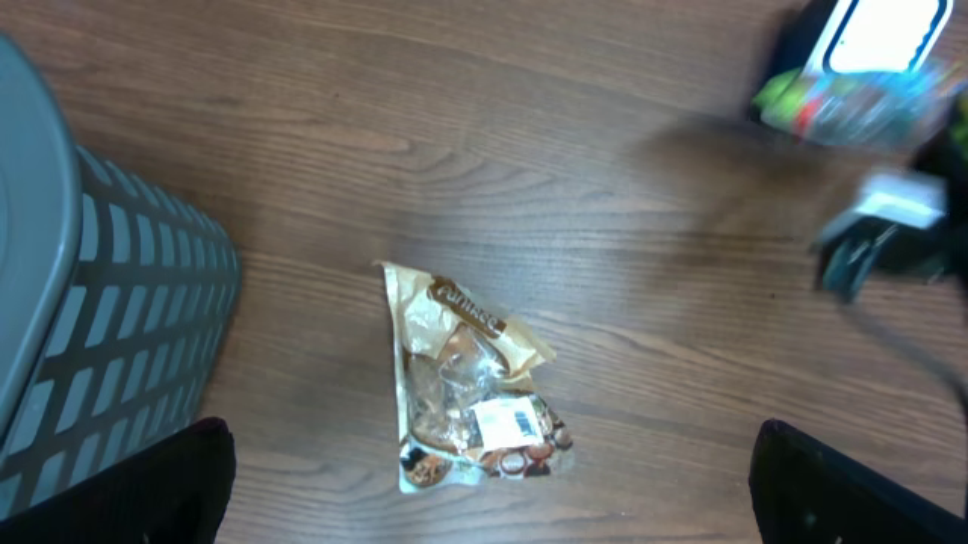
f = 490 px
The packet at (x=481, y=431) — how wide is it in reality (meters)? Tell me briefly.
Somewhere near 0.123 m.

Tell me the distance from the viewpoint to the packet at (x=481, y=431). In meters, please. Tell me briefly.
Depth: 0.421 m.

